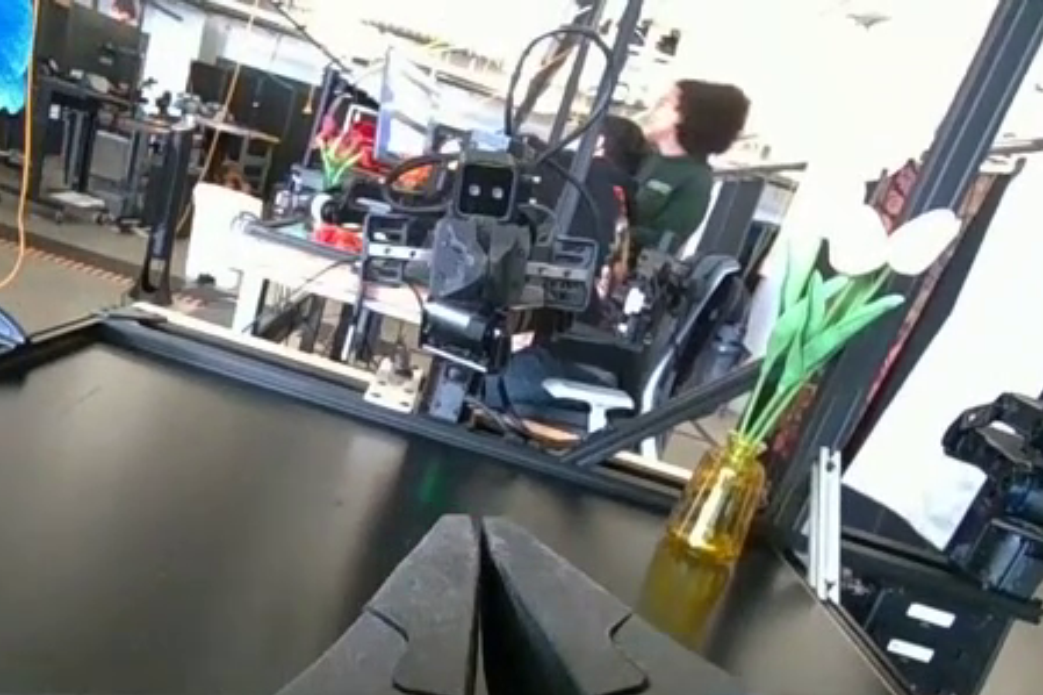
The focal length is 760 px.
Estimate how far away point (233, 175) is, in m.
4.914
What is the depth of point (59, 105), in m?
4.954
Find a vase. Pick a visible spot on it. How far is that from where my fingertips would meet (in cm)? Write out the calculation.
Where the fingertips would meet: at (484, 557), depth ≈ 11.0 cm
Vase: at (700, 547), depth ≈ 66.6 cm
Ahead = object depth − fingertip depth = 66.6 − 11.0 = 55.6 cm
Right of the fingertips ≈ 24.4 cm
Down from the fingertips ≈ 8.9 cm
Total distance = √(ahead² + right² + down²) = √(55.6² + 24.4² + 8.9²) = 61.4 cm
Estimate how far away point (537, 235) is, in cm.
59.2
